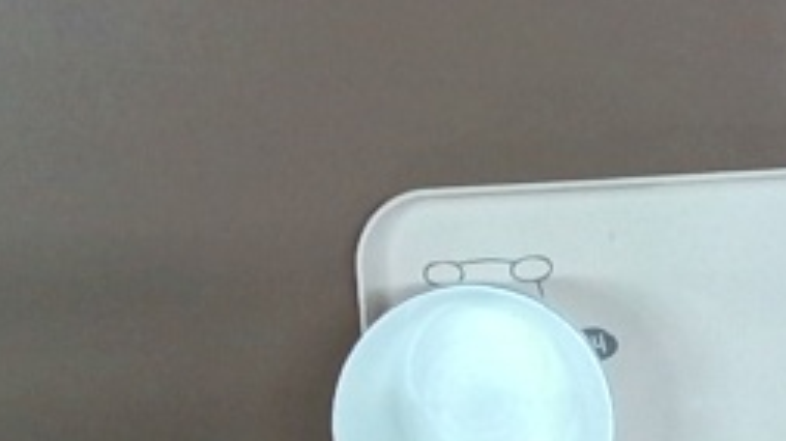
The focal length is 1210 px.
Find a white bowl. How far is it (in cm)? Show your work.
Position in the image: (470, 395)
Endpoints: (333, 423), (613, 423)
Size in pixels = 613 - 333 = 280 px
Real size ~ 11.9 cm
Distance from the camera = focal length * real size / size in pixels = 1210 * 11.9 / 280 = 51.4 cm
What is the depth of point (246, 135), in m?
0.561
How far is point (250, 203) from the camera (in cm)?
56.4
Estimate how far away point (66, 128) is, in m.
0.564
